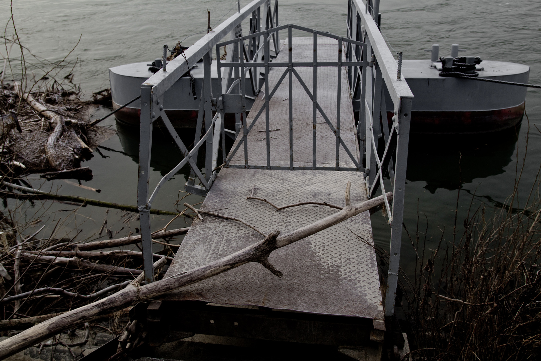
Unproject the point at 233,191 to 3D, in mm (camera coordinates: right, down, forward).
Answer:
(-380, 107, 4410)

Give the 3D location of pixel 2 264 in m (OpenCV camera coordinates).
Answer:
(-2.85, 0.90, 4.59)

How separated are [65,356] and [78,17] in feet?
66.8

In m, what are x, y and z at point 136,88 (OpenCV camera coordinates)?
(-2.74, -1.87, 8.80)

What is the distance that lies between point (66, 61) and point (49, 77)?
6.21 feet

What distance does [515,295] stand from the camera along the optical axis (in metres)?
4.25

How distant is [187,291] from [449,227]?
4660 millimetres

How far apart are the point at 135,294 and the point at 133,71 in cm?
716

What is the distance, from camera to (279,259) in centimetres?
345

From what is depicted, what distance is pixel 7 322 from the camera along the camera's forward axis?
145 inches

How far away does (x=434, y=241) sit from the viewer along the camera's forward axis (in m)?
6.07

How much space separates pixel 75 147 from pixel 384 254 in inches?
259

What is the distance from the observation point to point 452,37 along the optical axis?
16000 millimetres

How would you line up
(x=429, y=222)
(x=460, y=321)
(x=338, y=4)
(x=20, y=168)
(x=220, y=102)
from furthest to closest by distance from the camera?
(x=338, y=4) > (x=20, y=168) > (x=429, y=222) > (x=220, y=102) > (x=460, y=321)

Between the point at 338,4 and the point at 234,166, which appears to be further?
the point at 338,4

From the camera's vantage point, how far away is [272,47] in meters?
10.7

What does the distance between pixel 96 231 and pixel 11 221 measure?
1.21 m

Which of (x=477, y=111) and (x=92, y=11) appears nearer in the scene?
(x=477, y=111)

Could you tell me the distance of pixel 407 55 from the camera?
1427 cm

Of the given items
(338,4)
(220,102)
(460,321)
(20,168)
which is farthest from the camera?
(338,4)

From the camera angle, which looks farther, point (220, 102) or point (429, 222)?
point (429, 222)

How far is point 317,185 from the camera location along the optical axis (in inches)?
178

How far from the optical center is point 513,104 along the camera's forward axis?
8.43 meters
